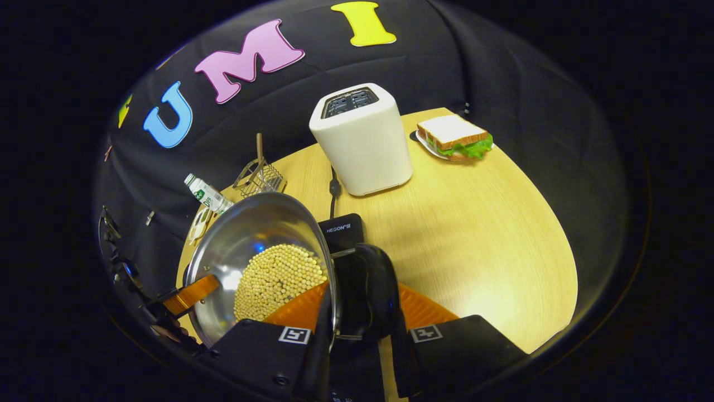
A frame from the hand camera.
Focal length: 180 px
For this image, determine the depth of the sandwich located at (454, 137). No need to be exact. about 0.26 meters
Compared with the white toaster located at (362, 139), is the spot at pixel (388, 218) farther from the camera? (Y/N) Y
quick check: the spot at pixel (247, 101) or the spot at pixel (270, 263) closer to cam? the spot at pixel (270, 263)
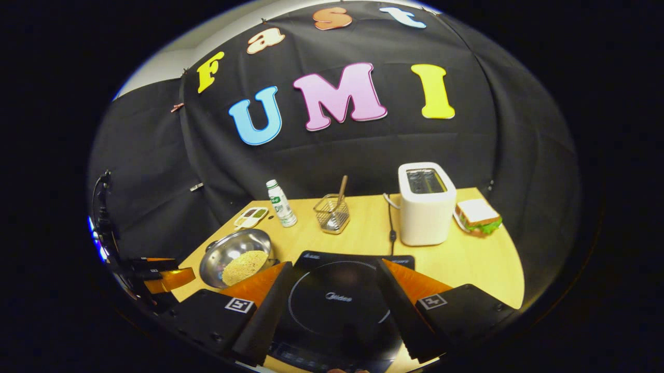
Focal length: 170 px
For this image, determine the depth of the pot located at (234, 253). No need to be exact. about 0.48 meters
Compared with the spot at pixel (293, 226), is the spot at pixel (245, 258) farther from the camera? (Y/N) N
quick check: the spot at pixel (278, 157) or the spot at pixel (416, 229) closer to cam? the spot at pixel (416, 229)
